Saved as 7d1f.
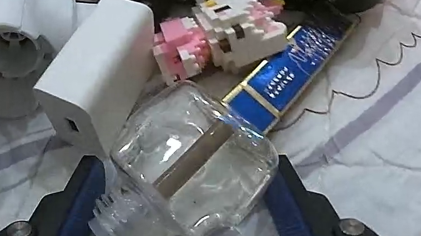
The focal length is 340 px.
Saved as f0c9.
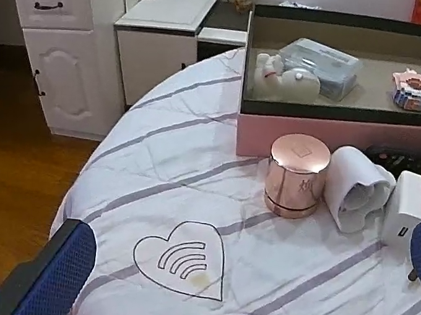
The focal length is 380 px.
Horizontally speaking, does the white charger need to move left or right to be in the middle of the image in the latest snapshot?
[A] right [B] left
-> B
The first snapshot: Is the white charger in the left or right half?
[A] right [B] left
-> B
